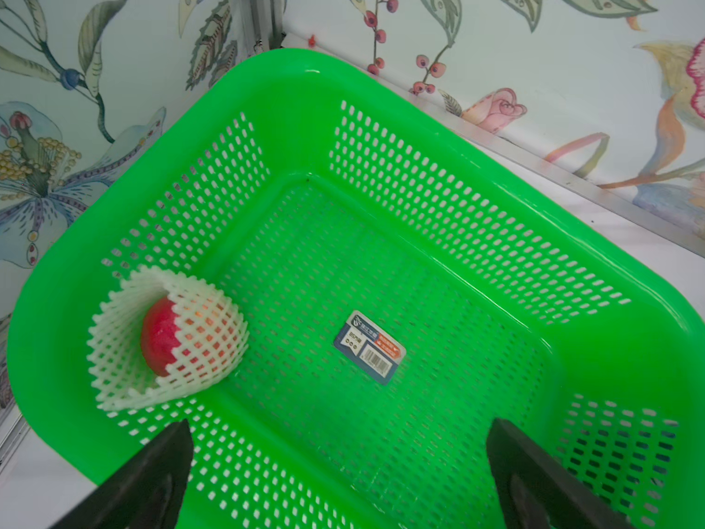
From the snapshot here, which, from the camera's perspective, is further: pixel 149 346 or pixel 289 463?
pixel 289 463

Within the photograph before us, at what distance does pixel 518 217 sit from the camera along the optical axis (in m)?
0.223

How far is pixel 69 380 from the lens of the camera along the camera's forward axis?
0.150m

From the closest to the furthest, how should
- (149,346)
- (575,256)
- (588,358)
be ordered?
(149,346)
(575,256)
(588,358)

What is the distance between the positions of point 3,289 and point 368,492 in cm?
30.0

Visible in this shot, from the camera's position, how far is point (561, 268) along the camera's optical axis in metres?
0.235

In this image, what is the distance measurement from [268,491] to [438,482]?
131mm

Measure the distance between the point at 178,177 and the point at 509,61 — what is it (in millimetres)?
307

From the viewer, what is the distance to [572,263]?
22.7cm

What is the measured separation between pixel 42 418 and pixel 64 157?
0.173 metres

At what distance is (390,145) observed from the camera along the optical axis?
0.776 ft

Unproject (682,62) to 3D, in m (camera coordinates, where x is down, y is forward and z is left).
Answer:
(-0.147, 0.251, -0.257)

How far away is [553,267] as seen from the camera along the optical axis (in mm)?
239

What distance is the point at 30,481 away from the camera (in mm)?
209

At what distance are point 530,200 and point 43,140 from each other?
330 millimetres

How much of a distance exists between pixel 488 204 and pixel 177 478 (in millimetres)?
226

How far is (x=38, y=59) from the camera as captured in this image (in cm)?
17.8

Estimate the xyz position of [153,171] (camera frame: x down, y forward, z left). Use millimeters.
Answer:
(-51, 179, 117)

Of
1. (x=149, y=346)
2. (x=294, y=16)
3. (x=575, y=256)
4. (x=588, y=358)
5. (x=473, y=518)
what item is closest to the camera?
(x=149, y=346)

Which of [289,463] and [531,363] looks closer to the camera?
[289,463]

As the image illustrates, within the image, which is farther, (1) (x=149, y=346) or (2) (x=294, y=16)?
(2) (x=294, y=16)

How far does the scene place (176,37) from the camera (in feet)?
0.869

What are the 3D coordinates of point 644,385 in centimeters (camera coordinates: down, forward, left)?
(8.0, 23.0, -20.7)
